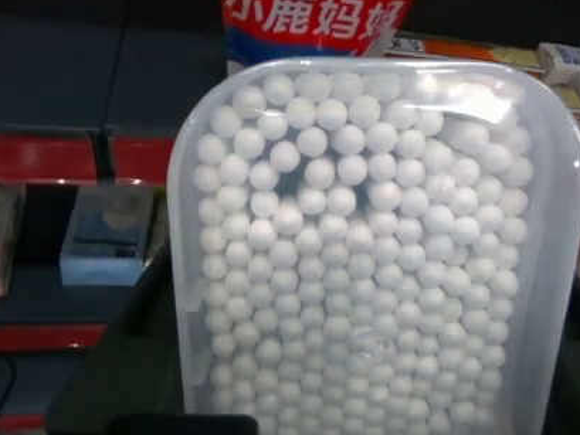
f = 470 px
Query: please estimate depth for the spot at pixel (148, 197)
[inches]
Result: 31.7 in
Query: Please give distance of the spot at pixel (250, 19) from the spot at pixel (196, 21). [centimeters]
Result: 16.5 cm
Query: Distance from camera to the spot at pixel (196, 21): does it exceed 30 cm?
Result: yes
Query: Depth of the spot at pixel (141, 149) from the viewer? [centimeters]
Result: 39.2 cm
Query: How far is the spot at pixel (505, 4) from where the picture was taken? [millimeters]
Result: 622 mm
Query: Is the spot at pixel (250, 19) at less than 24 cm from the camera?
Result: no
